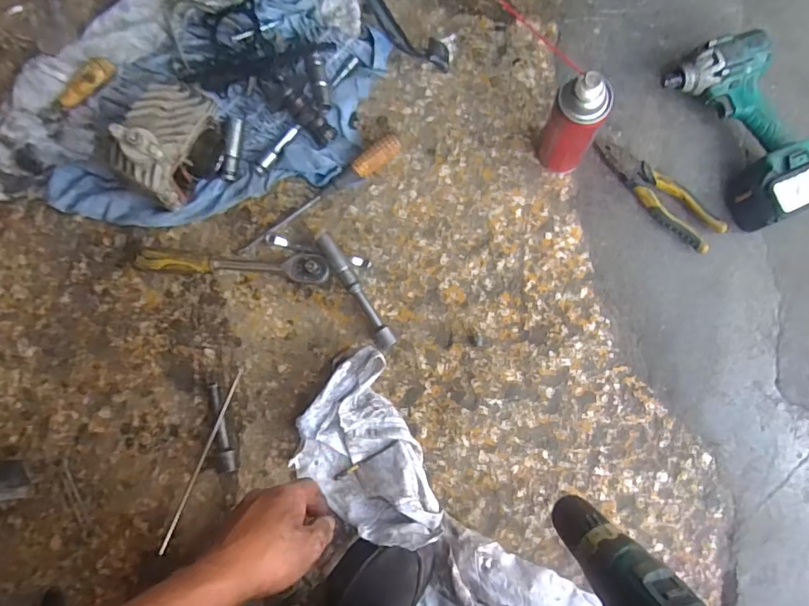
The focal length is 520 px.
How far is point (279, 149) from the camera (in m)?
0.682
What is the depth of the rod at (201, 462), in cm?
66.4
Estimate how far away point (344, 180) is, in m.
0.669
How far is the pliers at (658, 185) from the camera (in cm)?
68.5
